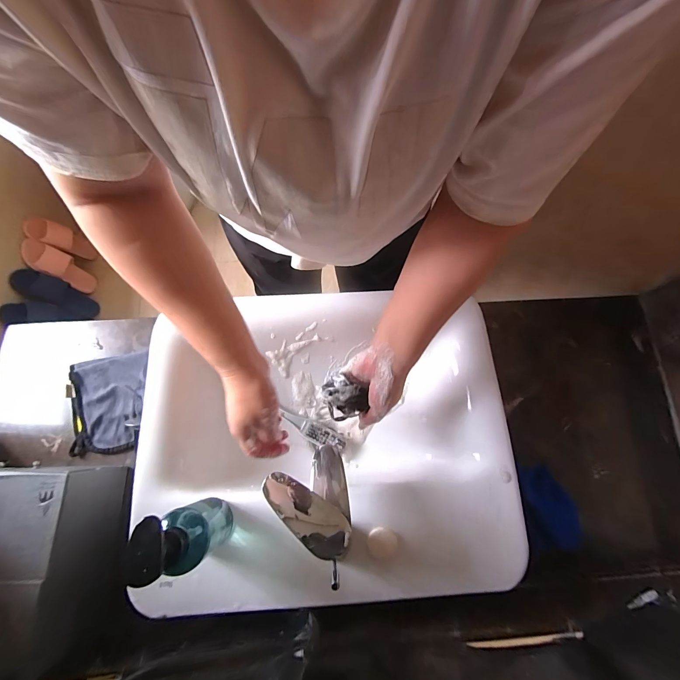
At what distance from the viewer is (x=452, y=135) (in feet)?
0.735

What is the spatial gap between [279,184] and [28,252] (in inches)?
61.19

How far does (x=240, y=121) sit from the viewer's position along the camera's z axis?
0.634ft

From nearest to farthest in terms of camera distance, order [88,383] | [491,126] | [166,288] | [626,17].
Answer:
[626,17], [491,126], [166,288], [88,383]

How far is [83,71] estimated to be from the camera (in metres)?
0.182

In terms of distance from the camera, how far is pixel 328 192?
0.240m

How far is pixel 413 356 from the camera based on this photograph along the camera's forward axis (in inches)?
16.73

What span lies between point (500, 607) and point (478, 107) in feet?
1.903

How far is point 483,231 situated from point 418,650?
18.88 inches

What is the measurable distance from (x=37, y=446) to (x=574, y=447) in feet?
3.135

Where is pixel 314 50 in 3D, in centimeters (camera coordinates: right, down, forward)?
(-1.3, -15.3, 17.1)

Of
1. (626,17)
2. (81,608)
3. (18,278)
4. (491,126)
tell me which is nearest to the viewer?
(626,17)

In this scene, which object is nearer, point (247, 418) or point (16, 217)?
point (247, 418)

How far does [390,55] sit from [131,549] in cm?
40.5

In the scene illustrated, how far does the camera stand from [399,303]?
404 mm

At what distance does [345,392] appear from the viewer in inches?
19.02

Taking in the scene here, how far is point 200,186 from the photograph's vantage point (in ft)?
0.852

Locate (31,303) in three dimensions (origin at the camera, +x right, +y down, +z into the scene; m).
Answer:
(-1.165, -0.138, 1.220)

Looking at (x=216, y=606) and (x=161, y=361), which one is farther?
(x=161, y=361)

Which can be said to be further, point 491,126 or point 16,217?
point 16,217

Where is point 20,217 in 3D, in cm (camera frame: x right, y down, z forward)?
(-123.7, -47.3, 125.4)

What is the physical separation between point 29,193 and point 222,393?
146.4 centimetres

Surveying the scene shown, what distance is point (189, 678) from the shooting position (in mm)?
336
